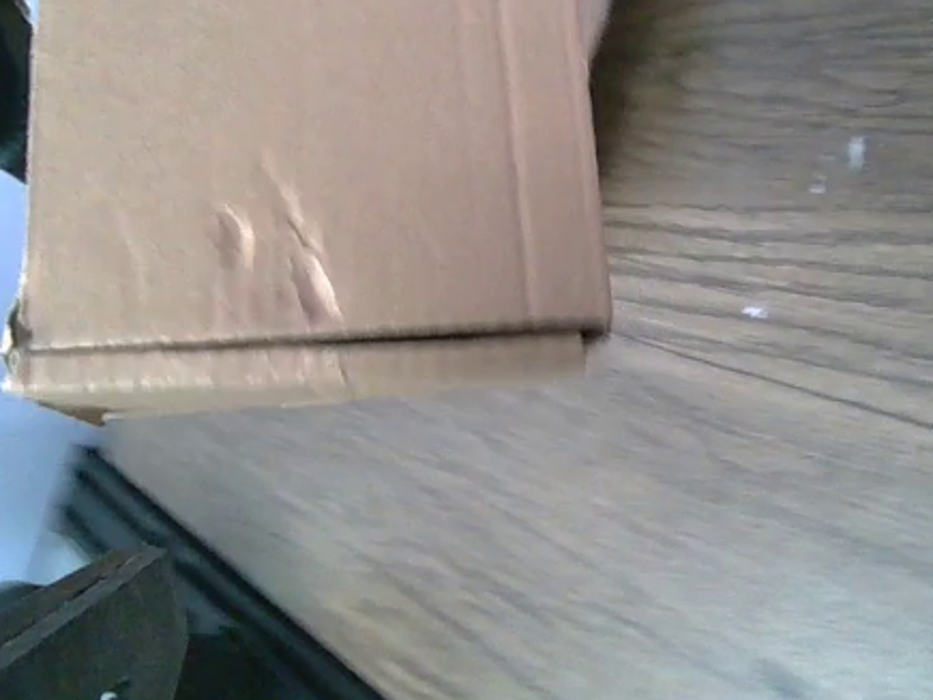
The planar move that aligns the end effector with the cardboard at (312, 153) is 41 millimeters to the left and 35 millimeters up.
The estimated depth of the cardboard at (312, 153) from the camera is 137 millimeters.
